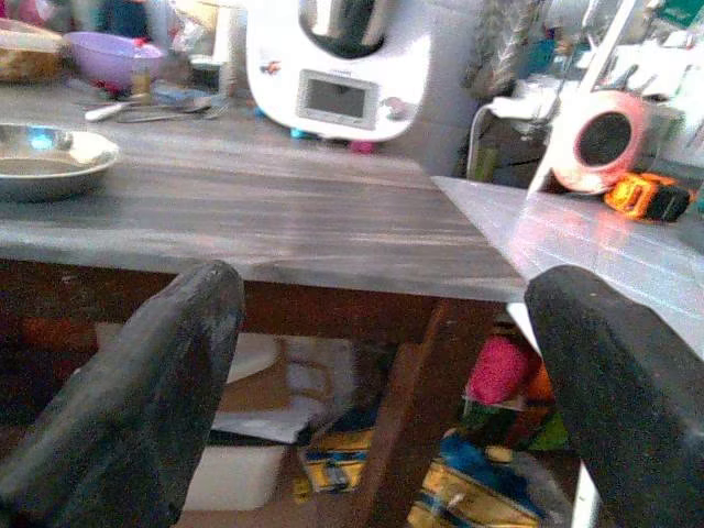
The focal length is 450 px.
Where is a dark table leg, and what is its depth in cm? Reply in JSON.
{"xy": [431, 369], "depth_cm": 41.8}
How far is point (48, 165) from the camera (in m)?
0.387
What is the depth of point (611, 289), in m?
0.084
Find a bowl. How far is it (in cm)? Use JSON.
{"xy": [47, 164], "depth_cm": 38.9}
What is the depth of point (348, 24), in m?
0.661
